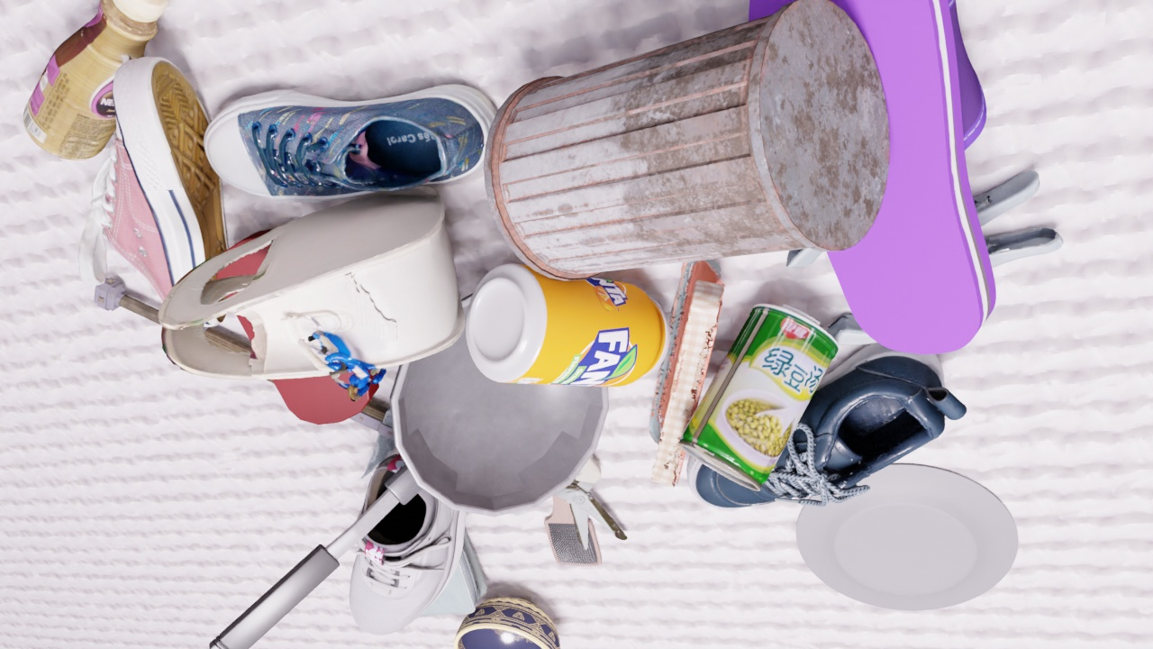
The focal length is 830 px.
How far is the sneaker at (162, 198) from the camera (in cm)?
64.7
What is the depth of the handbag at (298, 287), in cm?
57.4
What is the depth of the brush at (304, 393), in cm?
70.6
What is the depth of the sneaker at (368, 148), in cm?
59.6
